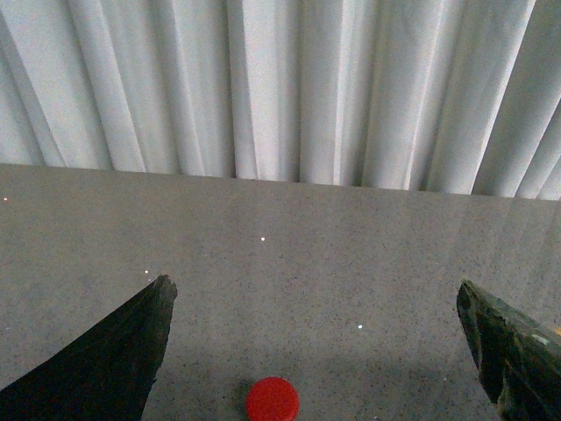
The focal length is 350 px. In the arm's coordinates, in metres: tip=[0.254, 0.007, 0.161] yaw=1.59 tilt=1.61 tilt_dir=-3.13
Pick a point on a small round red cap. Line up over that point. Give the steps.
Small round red cap: pixel (273, 401)
Where the gripper would land: below the picture
Offset right in the picture ≈ -0.008 m
Offset up in the picture ≈ 0.080 m
Picture right, in the arm's axes = (cos(yaw), sin(yaw)) = (cos(1.59), sin(1.59)) = (-0.019, 1.000)
Picture up, in the arm's axes = (-sin(yaw), cos(yaw)) = (-1.000, -0.019)
Move = offset right × picture right + offset up × picture up = -0.008 × (-0.019, 1.000) + 0.080 × (-1.000, -0.019) = (-0.080, -0.010) m
Target = tip + move = (0.254, 0.007) + (-0.080, -0.010) = (0.174, -0.003) m
Distance to move = √((-0.080)² + (-0.010)²) = 0.081 m
Lined up before the move (within 0.02 m)? 0.081 ≥ 0.02, so no
